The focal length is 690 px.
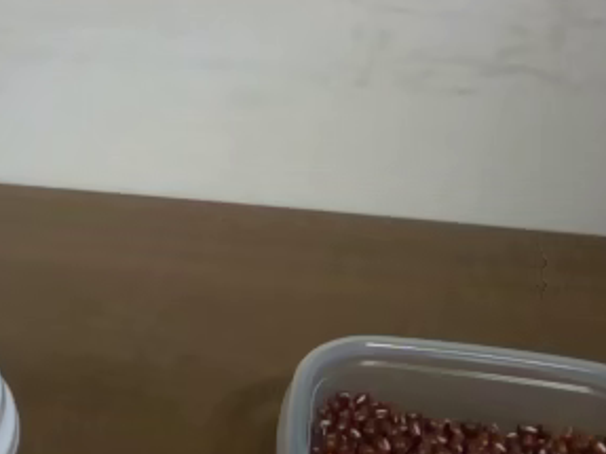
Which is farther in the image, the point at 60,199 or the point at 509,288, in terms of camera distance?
the point at 60,199

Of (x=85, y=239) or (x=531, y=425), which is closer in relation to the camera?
(x=531, y=425)

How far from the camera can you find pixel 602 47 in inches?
22.54

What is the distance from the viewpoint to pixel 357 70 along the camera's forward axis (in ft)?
1.919

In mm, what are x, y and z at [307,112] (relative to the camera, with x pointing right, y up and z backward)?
(1, 96, -600)

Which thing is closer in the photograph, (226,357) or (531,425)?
(531,425)

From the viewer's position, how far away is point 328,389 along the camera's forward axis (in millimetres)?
301

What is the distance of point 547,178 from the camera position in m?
0.616

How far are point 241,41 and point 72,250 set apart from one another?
0.727ft

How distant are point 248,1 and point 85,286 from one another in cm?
26.5

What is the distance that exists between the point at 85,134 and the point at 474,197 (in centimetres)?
34.8

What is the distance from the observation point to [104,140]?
0.616 meters

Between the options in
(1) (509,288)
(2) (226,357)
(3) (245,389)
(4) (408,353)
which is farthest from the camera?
(1) (509,288)

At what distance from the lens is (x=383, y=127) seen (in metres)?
0.602

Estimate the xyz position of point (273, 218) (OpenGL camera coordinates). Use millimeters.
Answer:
(-28, 7, -612)

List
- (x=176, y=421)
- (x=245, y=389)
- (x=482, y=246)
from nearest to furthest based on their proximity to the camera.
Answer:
(x=176, y=421)
(x=245, y=389)
(x=482, y=246)

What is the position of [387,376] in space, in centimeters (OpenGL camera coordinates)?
(3.7, -6.7, -31.4)

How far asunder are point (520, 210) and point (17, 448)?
18.19 inches

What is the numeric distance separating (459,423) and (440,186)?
33.5cm

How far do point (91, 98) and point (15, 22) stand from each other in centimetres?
9.2

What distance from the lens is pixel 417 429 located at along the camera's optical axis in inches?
11.80

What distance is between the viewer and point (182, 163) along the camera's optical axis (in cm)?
62.2

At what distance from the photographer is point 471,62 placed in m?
0.579
